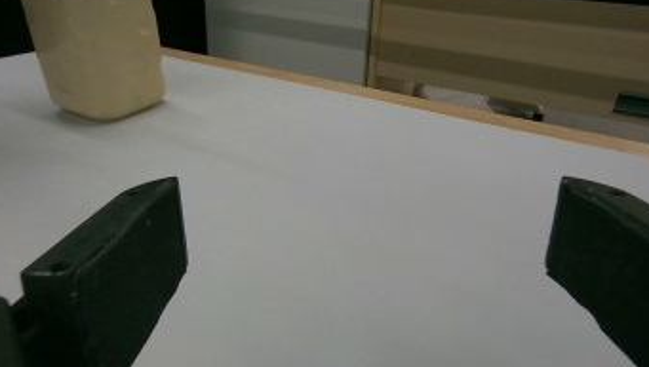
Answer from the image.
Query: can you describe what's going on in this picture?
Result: a gripper with dark fingers is held over a mostly bare white tabletop with a wood-coloured edge. a beige object stands near the top left, partly cut off by the frame. behind the table there's a pale grey panel and some light wood furniture.
Query: Estimate the distance that separates the spot at (96, 46) and pixel (78, 151). Measure in centimeters.
Result: 8.6
Query: Guess how far the spot at (96, 46) is from the lens. Measure in centimeters.
Result: 33.1
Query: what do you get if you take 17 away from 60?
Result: 60 minus 17 is 43.
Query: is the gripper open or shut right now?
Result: it's open, with a wide gap between its jaws.
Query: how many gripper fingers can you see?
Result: there are two gripper fingers in view.
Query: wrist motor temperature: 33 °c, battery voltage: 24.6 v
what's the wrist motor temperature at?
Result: the wrist motor is at 33 °c.
